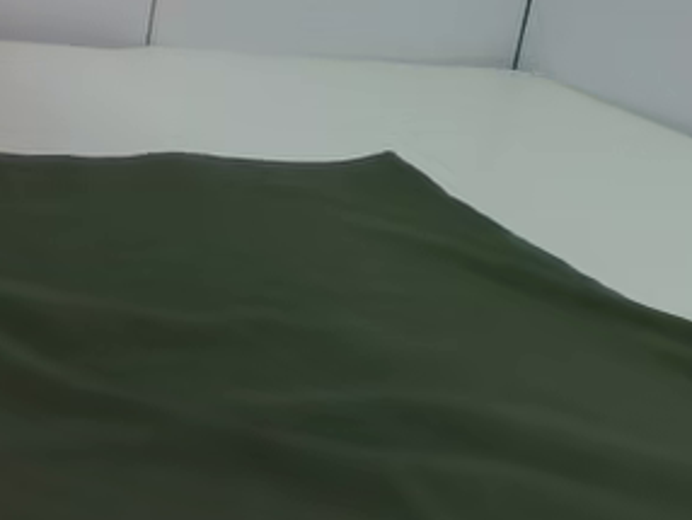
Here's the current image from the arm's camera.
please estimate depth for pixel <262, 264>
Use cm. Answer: 68.4 cm
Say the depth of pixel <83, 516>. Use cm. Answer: 43.4 cm
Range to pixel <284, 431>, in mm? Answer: 514 mm
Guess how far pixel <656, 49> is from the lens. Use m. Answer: 1.248 m
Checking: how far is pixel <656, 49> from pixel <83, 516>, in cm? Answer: 91.9 cm
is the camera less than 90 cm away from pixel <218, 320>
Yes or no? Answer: Yes
